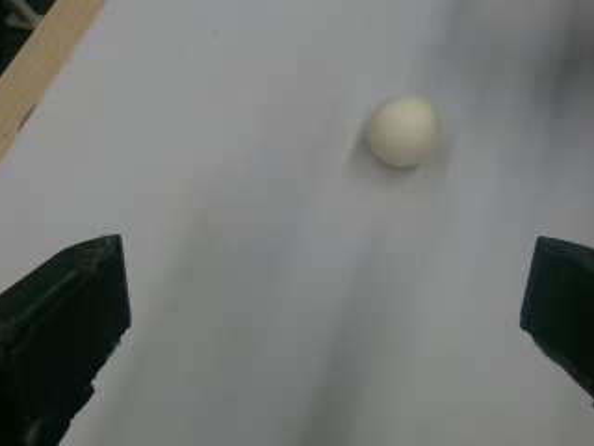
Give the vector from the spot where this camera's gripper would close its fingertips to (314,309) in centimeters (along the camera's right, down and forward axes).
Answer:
(0.2, 4.1, 11.3)

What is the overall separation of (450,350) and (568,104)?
16.5 centimetres

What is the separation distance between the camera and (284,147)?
0.902 ft

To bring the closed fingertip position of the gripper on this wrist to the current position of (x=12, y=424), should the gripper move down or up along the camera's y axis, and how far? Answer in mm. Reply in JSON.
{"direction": "down", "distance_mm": 21}

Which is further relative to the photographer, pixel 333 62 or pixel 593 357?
pixel 333 62

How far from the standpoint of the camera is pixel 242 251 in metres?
0.25

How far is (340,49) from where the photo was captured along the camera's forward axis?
11.75 inches

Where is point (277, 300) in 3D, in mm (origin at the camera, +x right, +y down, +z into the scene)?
(-11, 45, 233)

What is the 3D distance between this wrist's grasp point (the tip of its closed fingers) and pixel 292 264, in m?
0.13

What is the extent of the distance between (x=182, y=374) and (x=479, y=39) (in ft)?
0.94

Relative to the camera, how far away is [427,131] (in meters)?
0.22

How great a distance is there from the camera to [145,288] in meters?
0.25

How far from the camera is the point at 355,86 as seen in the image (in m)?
0.28

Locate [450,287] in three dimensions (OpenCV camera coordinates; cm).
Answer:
(8.2, 3.4, 21.7)

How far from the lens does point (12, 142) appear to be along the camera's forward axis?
0.35 m

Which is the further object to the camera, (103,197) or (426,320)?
(103,197)

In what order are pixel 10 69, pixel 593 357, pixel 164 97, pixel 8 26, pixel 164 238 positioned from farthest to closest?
pixel 8 26 > pixel 10 69 > pixel 164 97 > pixel 164 238 > pixel 593 357

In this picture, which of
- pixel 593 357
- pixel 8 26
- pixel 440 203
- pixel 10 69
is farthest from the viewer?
pixel 8 26

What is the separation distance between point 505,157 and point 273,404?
0.633ft

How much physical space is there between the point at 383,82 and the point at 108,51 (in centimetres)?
24.6

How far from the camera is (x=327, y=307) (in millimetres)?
226

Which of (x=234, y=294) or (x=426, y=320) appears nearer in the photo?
(x=426, y=320)

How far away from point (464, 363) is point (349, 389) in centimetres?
5.9

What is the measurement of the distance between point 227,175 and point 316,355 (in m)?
0.13

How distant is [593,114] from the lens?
238mm

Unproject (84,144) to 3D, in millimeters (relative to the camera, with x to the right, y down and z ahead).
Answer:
(-169, -63, 316)

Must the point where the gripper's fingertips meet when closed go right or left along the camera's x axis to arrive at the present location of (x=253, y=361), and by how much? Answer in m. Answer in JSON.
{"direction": "left", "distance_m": 0.032}
